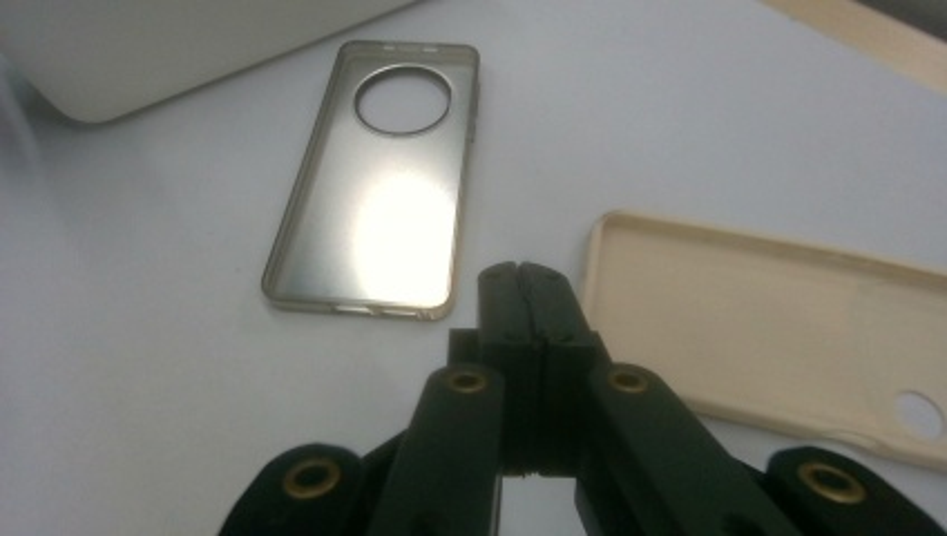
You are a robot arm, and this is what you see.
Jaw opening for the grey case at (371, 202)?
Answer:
3.2 in wide.
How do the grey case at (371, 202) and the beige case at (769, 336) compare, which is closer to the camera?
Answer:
The beige case.
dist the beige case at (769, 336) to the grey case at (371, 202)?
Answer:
About 7.0 in.
